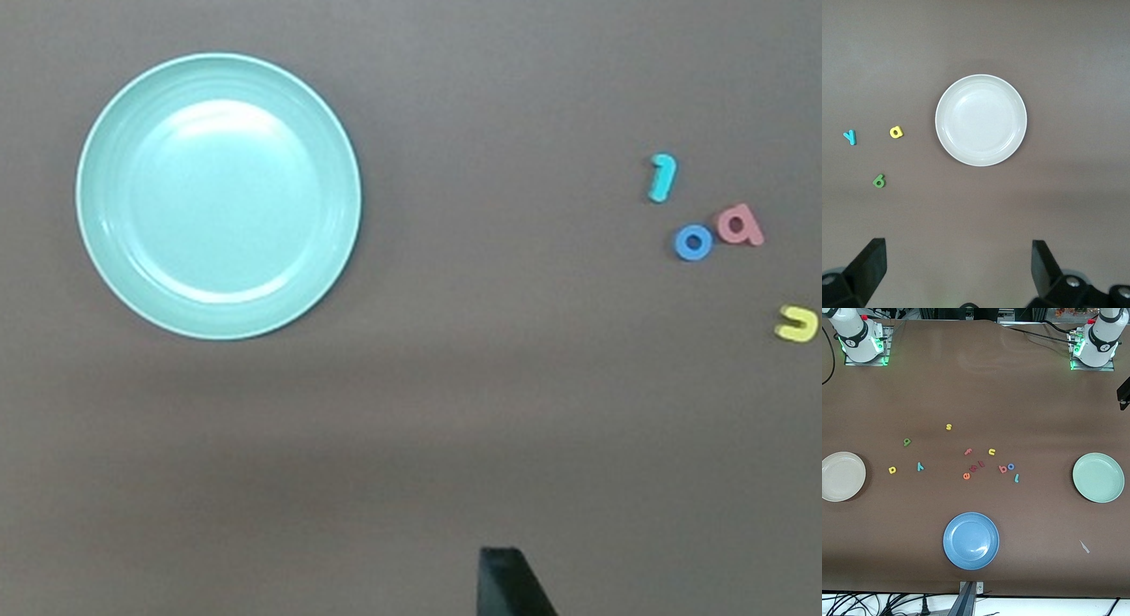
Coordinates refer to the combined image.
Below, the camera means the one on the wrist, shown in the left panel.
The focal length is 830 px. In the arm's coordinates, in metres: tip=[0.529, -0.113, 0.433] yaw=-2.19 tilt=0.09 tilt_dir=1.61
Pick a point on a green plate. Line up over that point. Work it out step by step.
Green plate: at (220, 198)
Spot straight below the gripper: (314, 255)
Offset right in the image: about -0.067 m
Offset up in the image: about 0.041 m
Image right, in the arm's axes = (cos(yaw), sin(yaw)) = (cos(-2.19), sin(-2.19)) = (-0.580, -0.814)
Image up, in the arm's axes = (-sin(yaw), cos(yaw)) = (0.814, -0.580)
Move = offset right * image right + offset up * image up = -0.067 * (-0.580, -0.814) + 0.041 * (0.814, -0.580) = (0.072, 0.031) m
New position = tip + move = (0.529, -0.113) + (0.072, 0.031) = (0.601, -0.082) m
Distance to move = sqrt(0.072^2 + 0.031^2) = 0.078 m
Lined up already (within 0.02 m)? 0.078 >= 0.02, so no
